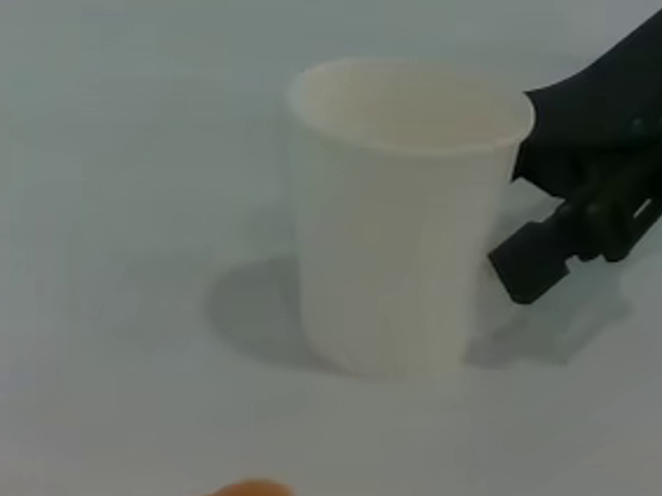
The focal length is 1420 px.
<question>How far does the camera sit from the spot at (148, 134)?
(a) 34.6 inches
(b) 22.6 inches</question>
<answer>b</answer>
<question>How far off is the spot at (274, 408) from whoever took this picture?
(a) 30.2 inches
(b) 104.1 inches
(c) 56.1 inches
(d) 16.3 inches</question>
<answer>d</answer>
<question>Could you estimate how far the spot at (265, 331) is from the camera?
(a) 29.6 inches
(b) 83.4 inches
(c) 17.7 inches
(d) 49.7 inches</question>
<answer>c</answer>
<question>Depth estimate for the spot at (604, 317), please.
(a) 176.0 inches
(b) 83.5 inches
(c) 18.8 inches
(d) 39.6 inches</question>
<answer>c</answer>
<question>What's the distance from my viewpoint to the spot at (59, 321)?
(a) 38.8 inches
(b) 26.0 inches
(c) 17.4 inches</question>
<answer>c</answer>
<question>If I'm looking through this camera, how far away is the spot at (585, 260)?
(a) 18.2 inches
(b) 12.8 inches</question>
<answer>a</answer>
<question>How far off is the spot at (480, 415) from whoever took this picture?
(a) 26.9 inches
(b) 43.9 inches
(c) 16.5 inches
(d) 10.1 inches</question>
<answer>c</answer>
